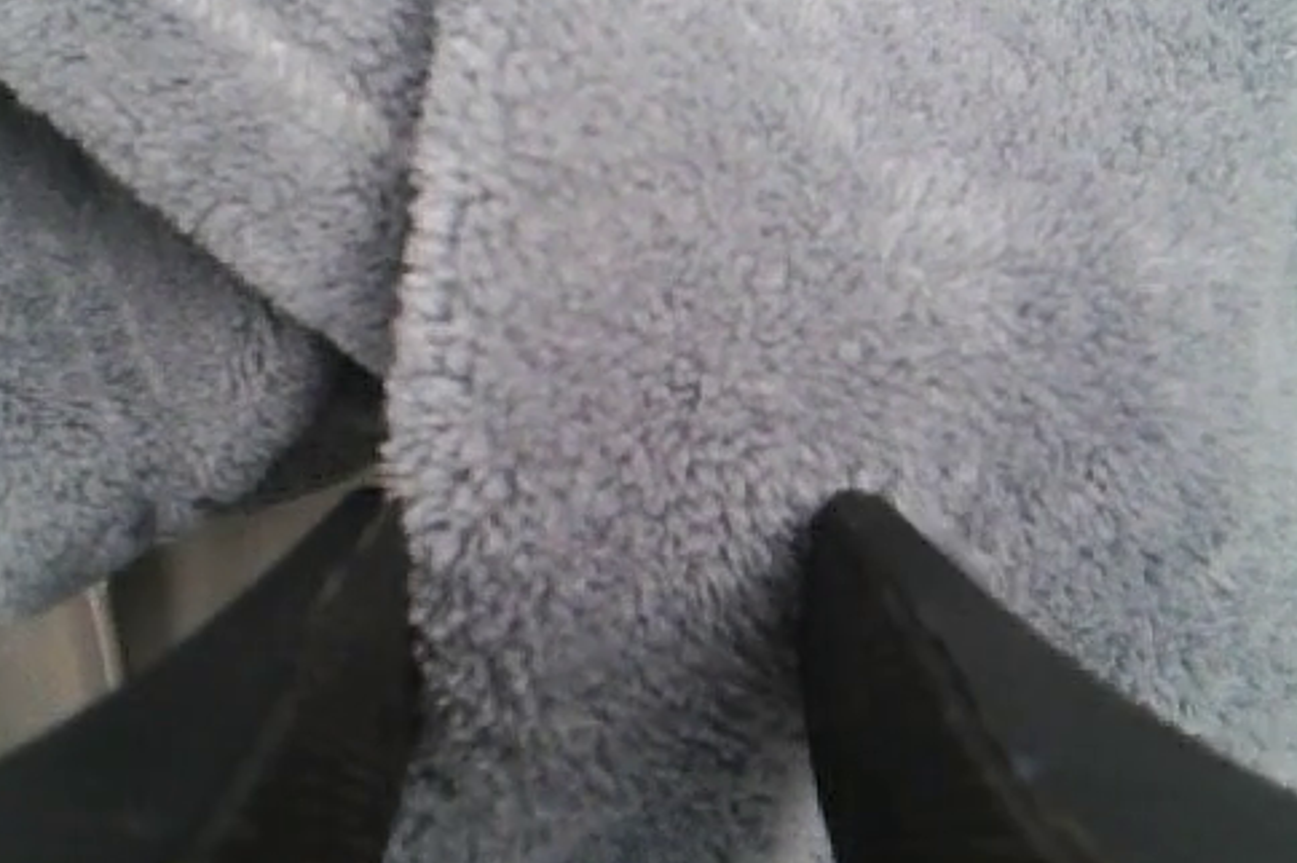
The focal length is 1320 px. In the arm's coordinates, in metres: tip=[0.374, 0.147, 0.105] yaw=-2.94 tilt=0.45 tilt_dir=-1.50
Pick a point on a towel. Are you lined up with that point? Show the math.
Towel: pixel (765, 105)
Going straight down, the gripper lands at: (615, 656)
Error right in the image ~ 0.012 m
Error up in the image ~ 0.051 m
Image right, in the arm's axes = (cos(yaw), sin(yaw)) = (cos(-2.94), sin(-2.94)) = (-0.980, -0.200)
Image up, in the arm's axes = (-sin(yaw), cos(yaw)) = (0.200, -0.980)
Move = error right * image right + error up * image up = 0.012 * (-0.980, -0.200) + 0.051 * (0.200, -0.980) = (-0.002, -0.052) m
New position = tip + move = (0.374, 0.147) + (-0.002, -0.052) = (0.372, 0.095) m
Length of the move = sqrt((-0.002)**2 + (-0.052)**2) = 0.052 m
Lined up (within 0.02 m)? 0.052 >= 0.02, so no
